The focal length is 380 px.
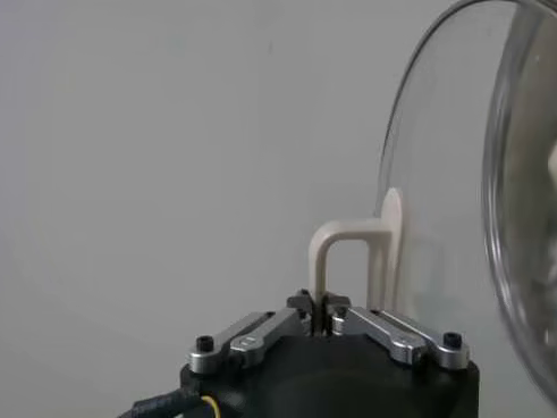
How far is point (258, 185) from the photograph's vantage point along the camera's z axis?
0.564 metres

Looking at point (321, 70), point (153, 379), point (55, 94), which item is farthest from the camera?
point (153, 379)

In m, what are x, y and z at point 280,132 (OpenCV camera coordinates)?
(0.004, -0.111, 0.546)

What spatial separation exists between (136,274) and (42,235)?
182 millimetres

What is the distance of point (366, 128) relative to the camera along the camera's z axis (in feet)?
1.721

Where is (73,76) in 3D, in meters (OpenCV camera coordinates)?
(-0.319, -0.205, 0.595)

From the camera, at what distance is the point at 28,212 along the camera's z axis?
0.652m

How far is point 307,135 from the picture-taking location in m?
0.539

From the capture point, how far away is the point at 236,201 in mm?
574

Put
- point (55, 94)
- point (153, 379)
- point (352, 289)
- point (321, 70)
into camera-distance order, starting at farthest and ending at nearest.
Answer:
point (153, 379), point (55, 94), point (352, 289), point (321, 70)

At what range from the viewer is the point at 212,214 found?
23.05 inches

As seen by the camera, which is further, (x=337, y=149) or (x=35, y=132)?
(x=35, y=132)

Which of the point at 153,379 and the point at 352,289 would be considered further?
the point at 153,379

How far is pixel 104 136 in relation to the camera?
1.971 feet

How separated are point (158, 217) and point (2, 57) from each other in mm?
358

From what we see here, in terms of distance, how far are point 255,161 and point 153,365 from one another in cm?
39.2

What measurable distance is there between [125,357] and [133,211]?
0.846ft

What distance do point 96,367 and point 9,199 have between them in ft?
1.076

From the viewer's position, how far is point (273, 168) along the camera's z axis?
1.823ft

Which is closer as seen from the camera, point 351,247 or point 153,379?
point 351,247

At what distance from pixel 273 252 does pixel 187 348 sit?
8.88 inches

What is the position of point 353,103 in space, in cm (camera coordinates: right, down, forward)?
(10.5, -14.7, 52.2)

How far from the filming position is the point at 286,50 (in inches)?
20.69
